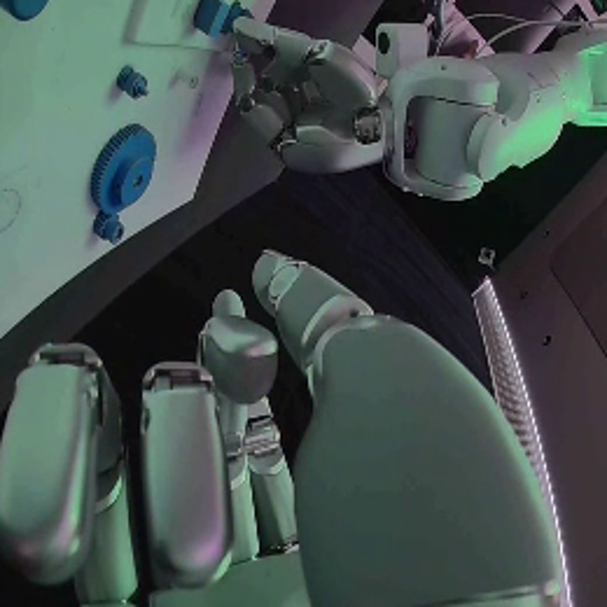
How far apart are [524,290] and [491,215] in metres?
0.610

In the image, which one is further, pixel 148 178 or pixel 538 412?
pixel 538 412

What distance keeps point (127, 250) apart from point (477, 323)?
2.724 m

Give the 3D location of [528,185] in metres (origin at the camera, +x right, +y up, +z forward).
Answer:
(1.935, 0.896, 2.294)

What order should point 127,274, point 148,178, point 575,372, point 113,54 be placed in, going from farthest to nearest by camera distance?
point 575,372 > point 127,274 > point 148,178 > point 113,54

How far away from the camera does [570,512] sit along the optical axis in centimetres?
109.6

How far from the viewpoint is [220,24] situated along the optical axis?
0.189m

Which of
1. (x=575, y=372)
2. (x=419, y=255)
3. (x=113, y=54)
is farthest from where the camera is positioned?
(x=419, y=255)

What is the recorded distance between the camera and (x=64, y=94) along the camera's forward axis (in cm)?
13.5

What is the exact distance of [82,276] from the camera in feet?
0.832

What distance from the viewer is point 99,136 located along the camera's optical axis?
18.0 cm

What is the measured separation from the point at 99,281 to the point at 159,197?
9.4 cm

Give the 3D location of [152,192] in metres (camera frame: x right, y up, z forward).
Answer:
(-0.150, 0.093, 0.293)

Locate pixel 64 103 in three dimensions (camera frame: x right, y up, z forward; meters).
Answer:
(-0.133, 0.096, 0.138)

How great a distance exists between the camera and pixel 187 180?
353mm

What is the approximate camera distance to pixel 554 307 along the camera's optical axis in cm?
182.4

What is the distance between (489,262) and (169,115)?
2987mm

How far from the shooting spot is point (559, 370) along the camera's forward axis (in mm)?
1578

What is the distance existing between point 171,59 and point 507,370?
242.9 cm

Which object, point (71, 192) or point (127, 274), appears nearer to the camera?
point (71, 192)

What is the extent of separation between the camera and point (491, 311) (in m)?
2.421

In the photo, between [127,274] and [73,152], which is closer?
[73,152]

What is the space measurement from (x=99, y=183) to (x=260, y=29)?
0.149 m
